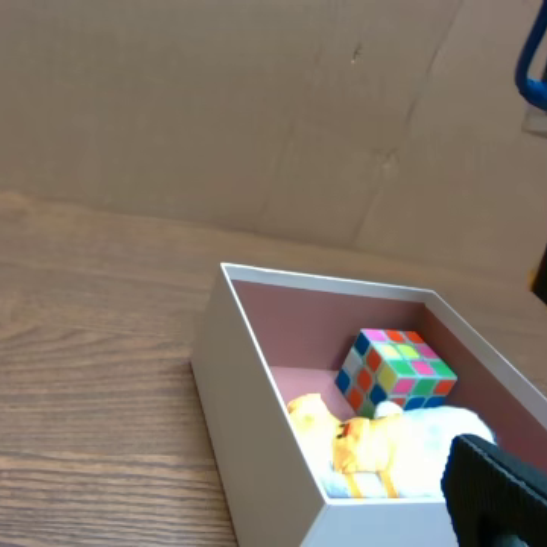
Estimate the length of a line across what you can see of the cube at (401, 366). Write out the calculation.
True span: about 8.2 cm
Endpoints: (336, 378), (443, 360)
Apparent span = sqrt((443 - 336)^2 + (378 - 360)^2) = 109 px
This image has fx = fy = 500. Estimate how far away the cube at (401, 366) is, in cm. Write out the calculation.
Depth = focal length * true span / apparent span = 500 * 8.2 / 109 = 37.6 cm
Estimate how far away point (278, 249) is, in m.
0.63
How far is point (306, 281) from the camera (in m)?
0.37
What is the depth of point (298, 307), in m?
0.38
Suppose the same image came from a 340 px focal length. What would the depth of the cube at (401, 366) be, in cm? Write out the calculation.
Depth = focal length * true span / apparent span = 340 * 8.2 / 109 = 25.6 cm
